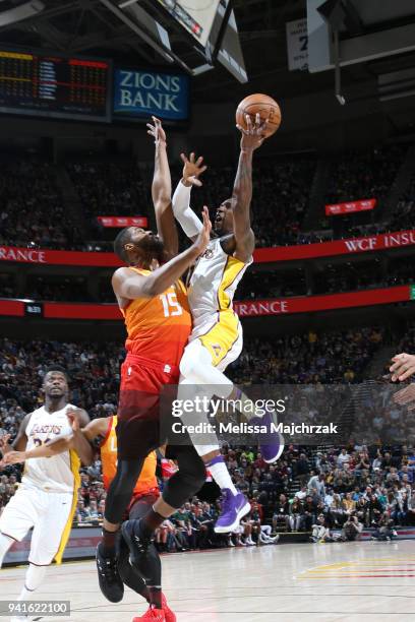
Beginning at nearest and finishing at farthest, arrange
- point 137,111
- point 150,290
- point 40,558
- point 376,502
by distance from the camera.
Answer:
1. point 150,290
2. point 40,558
3. point 376,502
4. point 137,111

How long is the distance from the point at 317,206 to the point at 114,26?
403 inches

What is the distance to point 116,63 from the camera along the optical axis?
2528 cm

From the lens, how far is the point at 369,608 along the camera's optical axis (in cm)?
677

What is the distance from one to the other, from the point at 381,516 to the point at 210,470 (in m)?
15.0

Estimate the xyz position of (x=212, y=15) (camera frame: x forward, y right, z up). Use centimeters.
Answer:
(1522, 9, 557)

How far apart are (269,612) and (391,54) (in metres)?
14.1

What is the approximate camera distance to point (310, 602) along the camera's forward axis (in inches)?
295

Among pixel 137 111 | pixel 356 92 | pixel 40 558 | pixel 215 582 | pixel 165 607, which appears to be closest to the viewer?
pixel 165 607

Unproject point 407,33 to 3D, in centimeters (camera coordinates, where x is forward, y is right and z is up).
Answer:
(1728, 428, 596)

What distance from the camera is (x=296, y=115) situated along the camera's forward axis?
31.5 m

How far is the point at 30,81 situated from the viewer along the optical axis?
24203mm

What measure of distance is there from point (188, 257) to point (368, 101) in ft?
90.3

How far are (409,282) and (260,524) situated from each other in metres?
12.4

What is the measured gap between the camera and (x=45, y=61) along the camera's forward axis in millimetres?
24281

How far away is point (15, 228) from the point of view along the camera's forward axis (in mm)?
29656

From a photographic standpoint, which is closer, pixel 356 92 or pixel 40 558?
pixel 40 558

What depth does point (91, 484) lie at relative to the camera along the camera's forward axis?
17984mm

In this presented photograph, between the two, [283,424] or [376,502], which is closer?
[283,424]

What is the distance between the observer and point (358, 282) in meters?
31.5

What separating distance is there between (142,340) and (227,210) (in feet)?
3.39

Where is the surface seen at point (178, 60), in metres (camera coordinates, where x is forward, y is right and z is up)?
(17.42, -0.63, 5.41)

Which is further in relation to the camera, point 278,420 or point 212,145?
point 212,145
